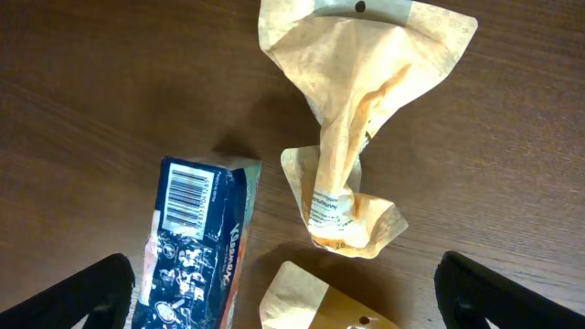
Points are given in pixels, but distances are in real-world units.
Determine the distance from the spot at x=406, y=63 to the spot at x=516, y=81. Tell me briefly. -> ~10.0 cm
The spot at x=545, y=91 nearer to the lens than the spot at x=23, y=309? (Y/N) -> N
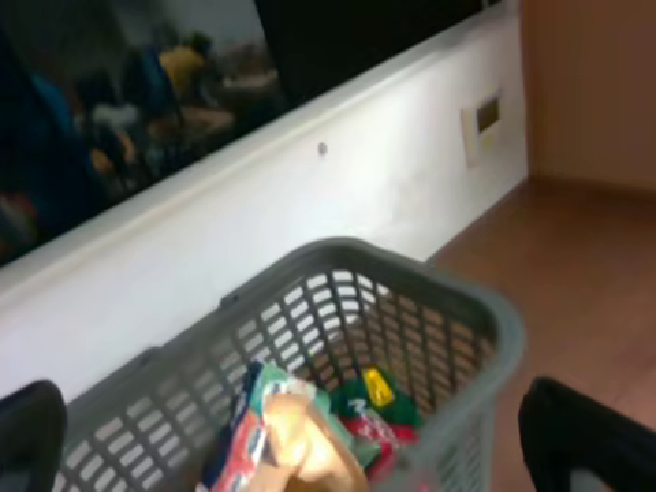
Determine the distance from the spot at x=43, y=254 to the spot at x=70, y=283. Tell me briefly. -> ~4.7 cm
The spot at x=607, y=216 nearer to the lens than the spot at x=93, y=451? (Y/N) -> N
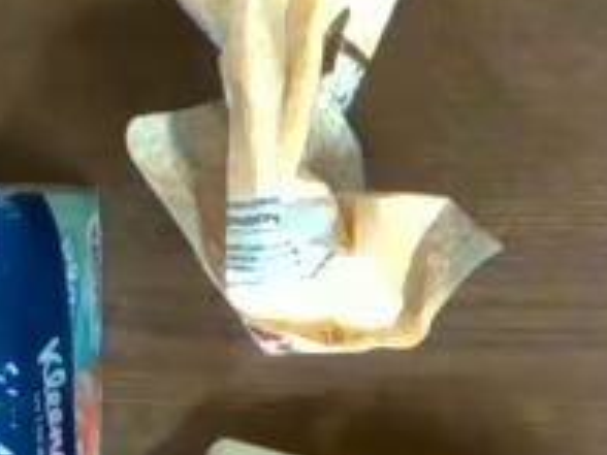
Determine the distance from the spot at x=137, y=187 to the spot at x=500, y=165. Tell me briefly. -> ~11.3 cm
